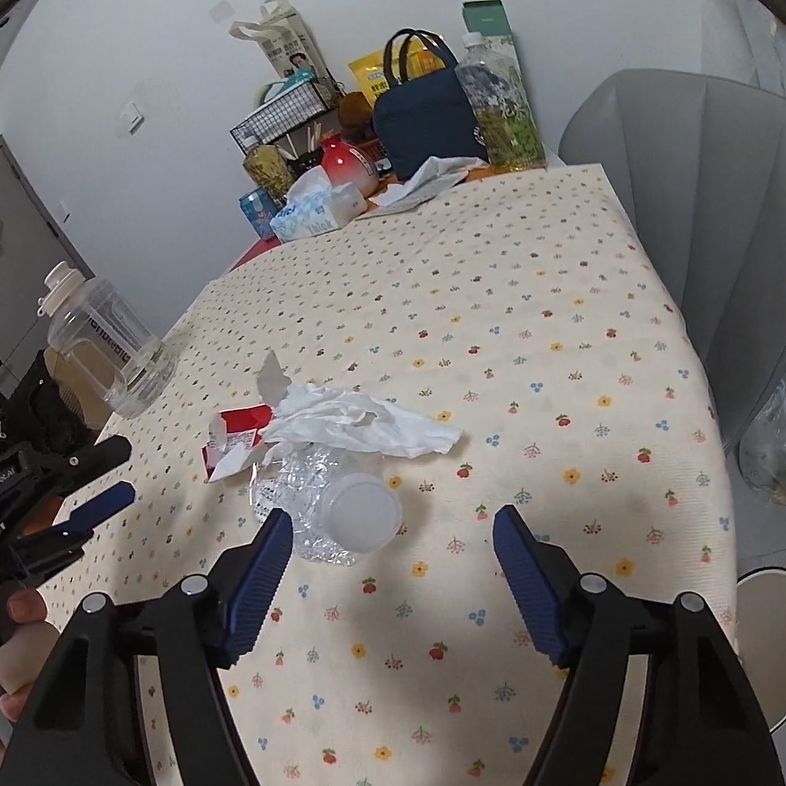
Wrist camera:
A gripper starting at the camera moves straight at a fixed speed. Which of the crushed plastic cup or the crumpled tissue takes more time to reach? The crumpled tissue.
For the crushed plastic cup and the crumpled tissue to be equally far from the camera by moving only the crumpled tissue, should the crumpled tissue go away from the camera or toward the camera? Toward the camera.
